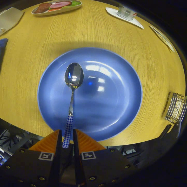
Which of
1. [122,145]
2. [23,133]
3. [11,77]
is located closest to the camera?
[11,77]

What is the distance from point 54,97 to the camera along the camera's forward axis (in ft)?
0.484

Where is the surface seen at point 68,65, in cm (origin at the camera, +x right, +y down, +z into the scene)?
(-4.3, -5.8, 14.2)

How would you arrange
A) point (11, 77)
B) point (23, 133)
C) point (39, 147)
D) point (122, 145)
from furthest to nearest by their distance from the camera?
point (23, 133) > point (122, 145) > point (11, 77) > point (39, 147)

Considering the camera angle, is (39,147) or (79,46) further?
(79,46)

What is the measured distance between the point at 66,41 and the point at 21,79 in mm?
148

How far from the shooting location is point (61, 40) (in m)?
0.149

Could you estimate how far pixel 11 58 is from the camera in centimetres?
13.2

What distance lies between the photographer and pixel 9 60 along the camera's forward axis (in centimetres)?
13.1

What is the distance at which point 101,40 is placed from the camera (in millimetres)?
161

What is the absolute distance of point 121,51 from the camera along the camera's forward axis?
16.9 centimetres

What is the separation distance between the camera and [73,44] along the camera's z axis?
15.4cm

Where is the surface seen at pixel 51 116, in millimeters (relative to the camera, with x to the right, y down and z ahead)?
(-77, 50, 140)

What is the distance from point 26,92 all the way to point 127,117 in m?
0.233

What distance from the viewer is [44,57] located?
5.83 inches

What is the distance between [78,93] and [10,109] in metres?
0.202

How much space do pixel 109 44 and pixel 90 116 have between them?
18.3 cm

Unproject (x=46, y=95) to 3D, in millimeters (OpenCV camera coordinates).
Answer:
(-84, 4, 136)

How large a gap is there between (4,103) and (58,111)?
181 millimetres

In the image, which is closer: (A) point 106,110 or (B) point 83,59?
(B) point 83,59

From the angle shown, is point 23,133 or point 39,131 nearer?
point 39,131

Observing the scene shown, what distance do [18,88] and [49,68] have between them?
11.2cm

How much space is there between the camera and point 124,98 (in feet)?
0.560
